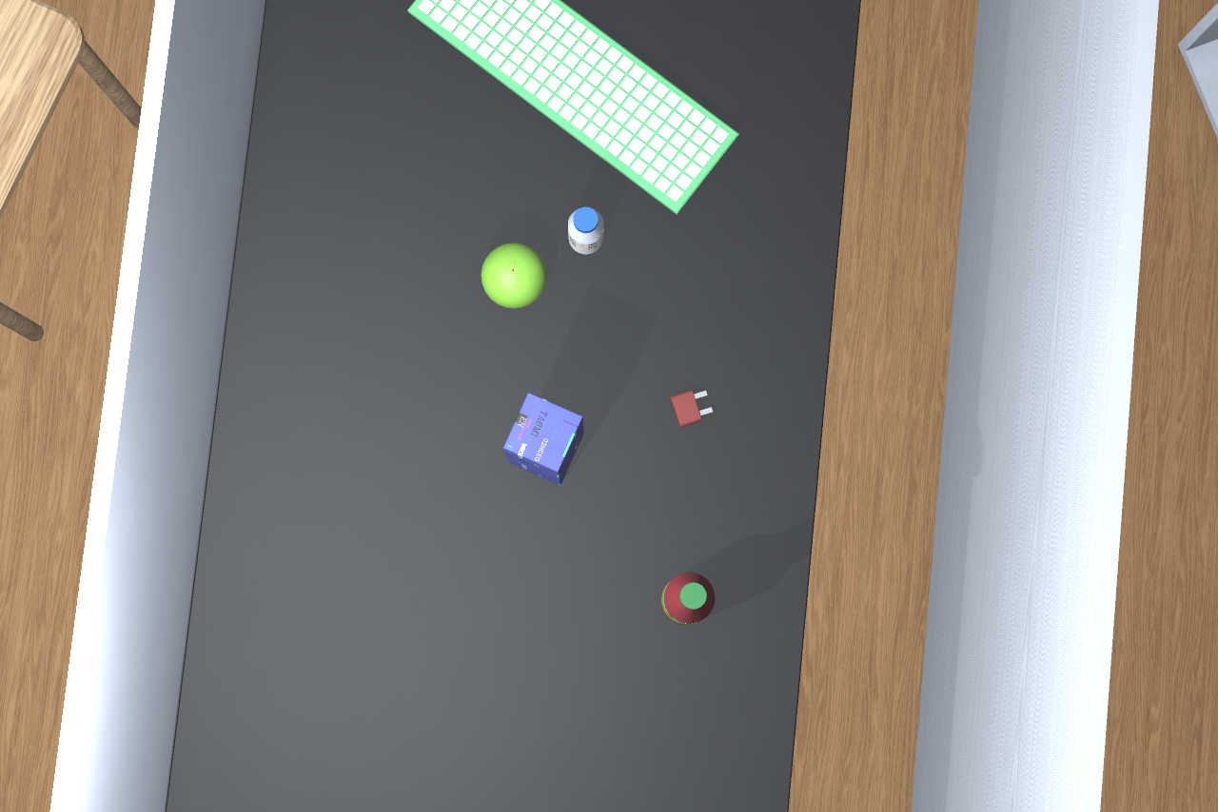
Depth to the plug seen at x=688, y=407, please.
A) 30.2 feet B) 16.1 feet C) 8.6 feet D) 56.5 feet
C
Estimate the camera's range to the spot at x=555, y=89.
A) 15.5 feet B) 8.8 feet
B
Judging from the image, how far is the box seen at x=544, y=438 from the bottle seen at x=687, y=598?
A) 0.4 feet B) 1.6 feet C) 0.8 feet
C
